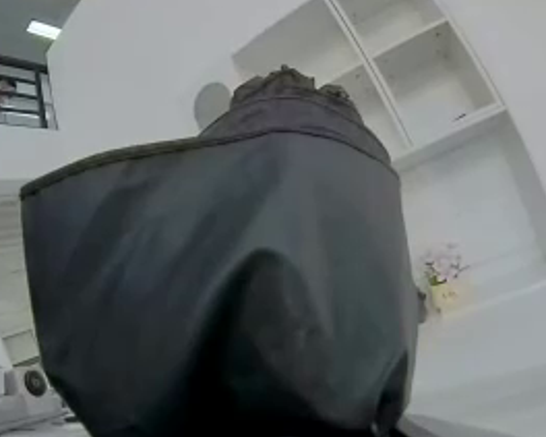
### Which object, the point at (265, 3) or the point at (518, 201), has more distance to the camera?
point at (265, 3)

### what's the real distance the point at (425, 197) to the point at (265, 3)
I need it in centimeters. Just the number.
110.6

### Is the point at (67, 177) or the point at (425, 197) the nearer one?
point at (67, 177)

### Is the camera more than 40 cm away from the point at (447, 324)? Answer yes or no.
yes

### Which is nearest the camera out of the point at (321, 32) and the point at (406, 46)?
point at (406, 46)

